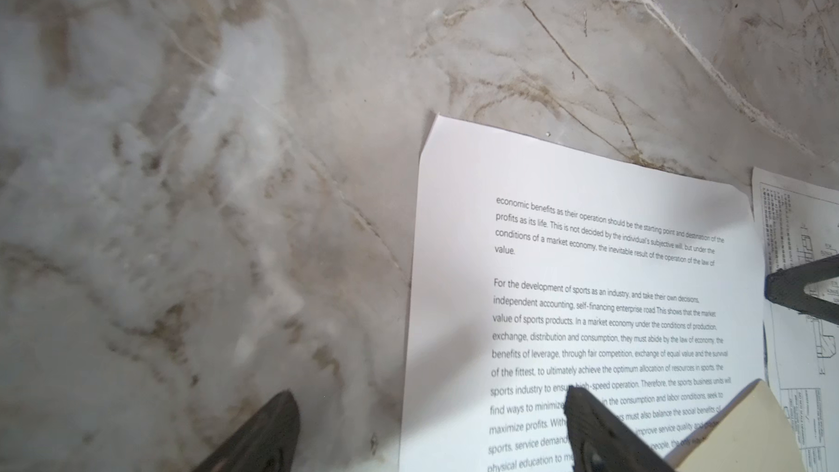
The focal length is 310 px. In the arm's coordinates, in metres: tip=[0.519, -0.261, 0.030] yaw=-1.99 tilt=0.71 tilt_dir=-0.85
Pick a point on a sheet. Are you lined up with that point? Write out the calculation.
Sheet: pixel (589, 263)
Where the gripper would land if lowered vertically: (410, 394)
Error right in the picture ≈ 0.084 m
Error up in the picture ≈ 0.044 m
Picture right, in the arm's axes = (cos(yaw), sin(yaw)) = (cos(-1.99), sin(-1.99)) = (-0.407, -0.913)
Picture up, in the arm's axes = (-sin(yaw), cos(yaw)) = (0.913, -0.407)
Move = error right · picture right + error up · picture up = 0.084 · (-0.407, -0.913) + 0.044 · (0.913, -0.407) = (0.006, -0.095) m
Goal = tip + move = (0.519, -0.261) + (0.006, -0.095) = (0.525, -0.356) m
Length of the move = √(0.006² + (-0.095)²) = 0.095 m
Lined up (within 0.02 m)? 0.095 ≥ 0.02, so no
